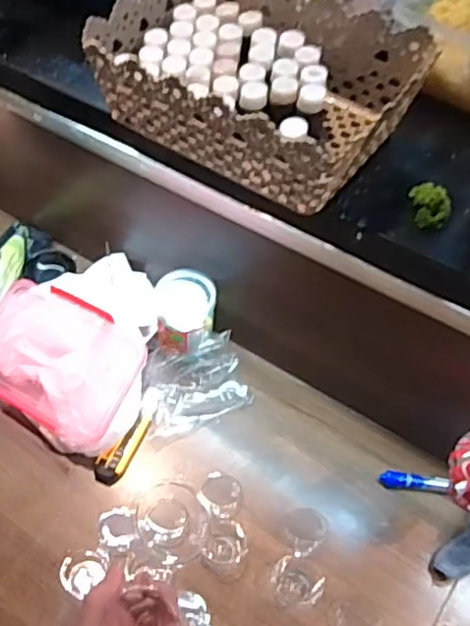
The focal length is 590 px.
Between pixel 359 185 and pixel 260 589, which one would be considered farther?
pixel 260 589

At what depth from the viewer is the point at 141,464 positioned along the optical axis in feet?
2.596

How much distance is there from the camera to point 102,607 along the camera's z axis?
36.6 centimetres

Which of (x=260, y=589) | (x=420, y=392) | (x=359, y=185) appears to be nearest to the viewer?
(x=359, y=185)

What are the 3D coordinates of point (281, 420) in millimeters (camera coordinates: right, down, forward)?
(65, 159, 858)

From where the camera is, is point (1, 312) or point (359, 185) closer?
point (359, 185)

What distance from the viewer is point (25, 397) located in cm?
82.3

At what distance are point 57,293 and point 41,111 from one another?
0.239 m

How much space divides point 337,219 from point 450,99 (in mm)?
196

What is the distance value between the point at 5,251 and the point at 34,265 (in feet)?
0.170

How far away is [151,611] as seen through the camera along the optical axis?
0.401 meters

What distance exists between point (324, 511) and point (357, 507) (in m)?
0.043

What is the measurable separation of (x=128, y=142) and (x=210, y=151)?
167 millimetres

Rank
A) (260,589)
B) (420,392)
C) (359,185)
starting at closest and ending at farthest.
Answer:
(359,185) < (260,589) < (420,392)

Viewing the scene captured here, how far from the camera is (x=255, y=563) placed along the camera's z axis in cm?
72.9

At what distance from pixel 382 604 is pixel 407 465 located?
19.0 centimetres

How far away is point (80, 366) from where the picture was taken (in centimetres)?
81.4

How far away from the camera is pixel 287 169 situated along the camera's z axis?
570mm

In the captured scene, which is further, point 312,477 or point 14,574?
point 312,477

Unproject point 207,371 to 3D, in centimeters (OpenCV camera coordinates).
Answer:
(-4.2, 9.2, 87.9)

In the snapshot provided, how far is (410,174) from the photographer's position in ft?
2.164

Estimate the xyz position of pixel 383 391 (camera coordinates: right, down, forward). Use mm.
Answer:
(200, 115, 842)

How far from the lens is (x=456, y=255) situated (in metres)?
0.590
